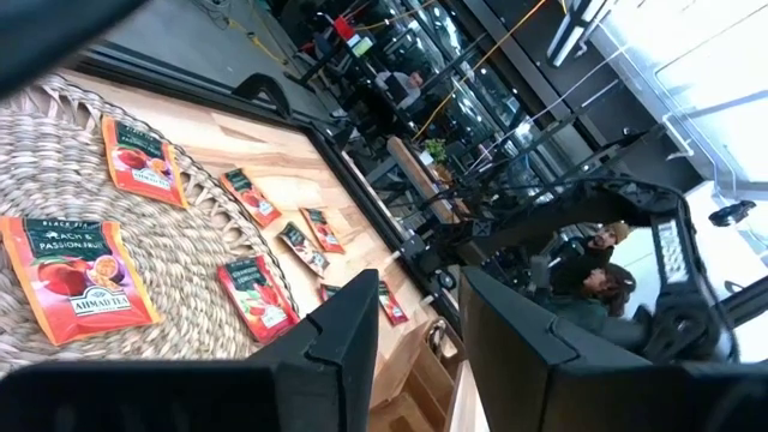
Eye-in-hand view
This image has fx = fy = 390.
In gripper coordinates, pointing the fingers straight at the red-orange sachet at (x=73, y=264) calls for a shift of 19 centimeters to the left and 4 centimeters down.
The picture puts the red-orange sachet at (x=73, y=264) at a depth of 22 centimeters.
